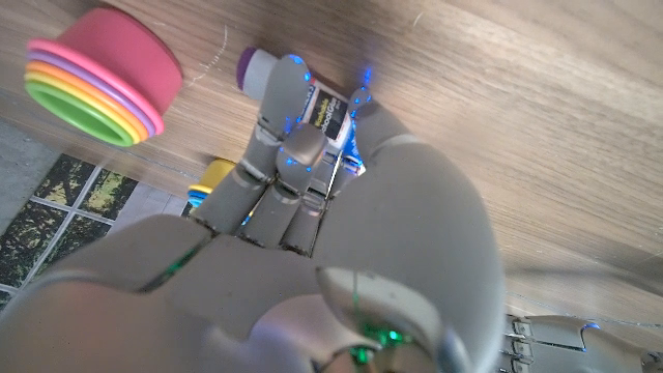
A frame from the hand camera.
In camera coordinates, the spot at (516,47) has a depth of 9.3 cm.
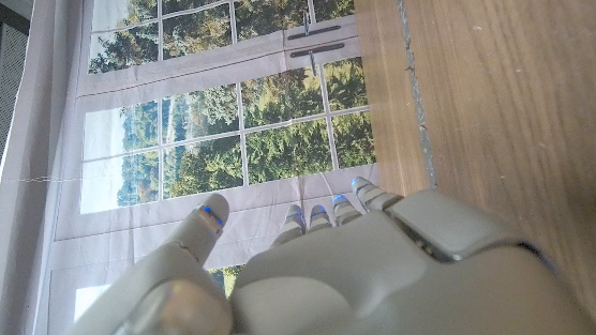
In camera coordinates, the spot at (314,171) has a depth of 50.5 cm.
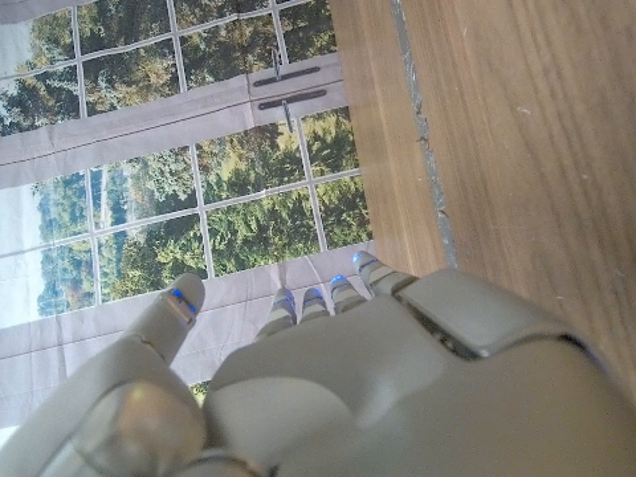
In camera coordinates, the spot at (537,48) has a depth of 13.5 cm.
